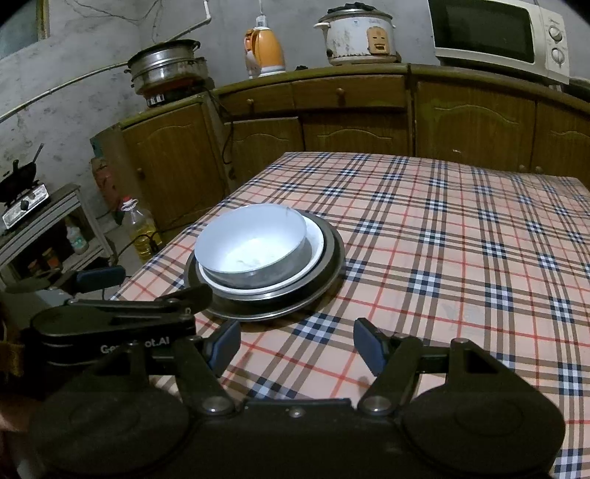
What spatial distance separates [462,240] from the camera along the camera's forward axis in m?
0.355

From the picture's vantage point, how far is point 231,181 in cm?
121.4

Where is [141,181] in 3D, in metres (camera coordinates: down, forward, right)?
(-0.348, 1.068, -0.697)

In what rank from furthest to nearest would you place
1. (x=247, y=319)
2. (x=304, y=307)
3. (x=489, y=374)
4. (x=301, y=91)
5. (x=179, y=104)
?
(x=179, y=104)
(x=301, y=91)
(x=304, y=307)
(x=247, y=319)
(x=489, y=374)

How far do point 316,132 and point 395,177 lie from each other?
0.446 meters

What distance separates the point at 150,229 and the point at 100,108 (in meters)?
1.249

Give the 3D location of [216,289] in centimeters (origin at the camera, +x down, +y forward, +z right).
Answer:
(3.4, 28.6, -8.5)

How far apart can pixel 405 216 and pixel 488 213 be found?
0.540 feet

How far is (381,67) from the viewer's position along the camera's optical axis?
24.67 inches

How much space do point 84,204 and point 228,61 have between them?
1.150 meters

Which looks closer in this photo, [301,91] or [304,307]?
[304,307]

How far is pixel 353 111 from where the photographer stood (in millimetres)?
770

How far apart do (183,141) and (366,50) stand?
0.815m

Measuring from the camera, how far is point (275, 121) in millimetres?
912

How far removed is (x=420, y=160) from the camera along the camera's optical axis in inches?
23.82

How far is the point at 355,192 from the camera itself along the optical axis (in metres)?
0.512

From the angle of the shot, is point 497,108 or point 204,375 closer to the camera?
point 204,375

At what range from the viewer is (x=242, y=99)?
91.7cm

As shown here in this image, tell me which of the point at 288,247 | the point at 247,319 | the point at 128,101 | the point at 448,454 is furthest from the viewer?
the point at 128,101

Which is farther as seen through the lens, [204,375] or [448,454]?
[204,375]

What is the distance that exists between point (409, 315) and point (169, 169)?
1.149 meters

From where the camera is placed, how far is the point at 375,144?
80.3 centimetres

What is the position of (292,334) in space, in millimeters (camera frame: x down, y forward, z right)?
(81, 284, -4)
